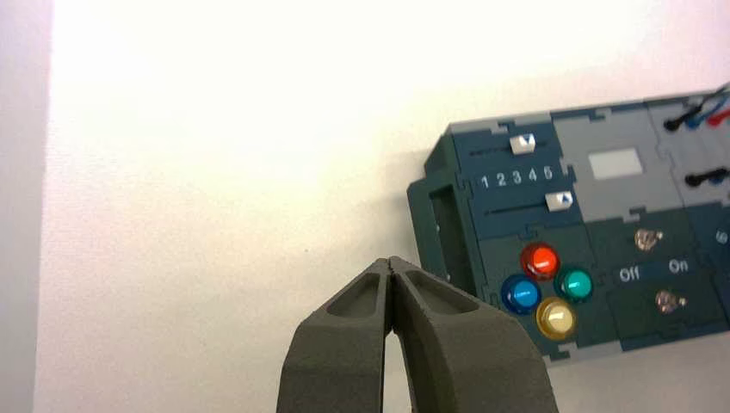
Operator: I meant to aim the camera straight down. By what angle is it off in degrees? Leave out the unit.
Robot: 15
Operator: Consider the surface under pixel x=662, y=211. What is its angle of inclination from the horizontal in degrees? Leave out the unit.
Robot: 0
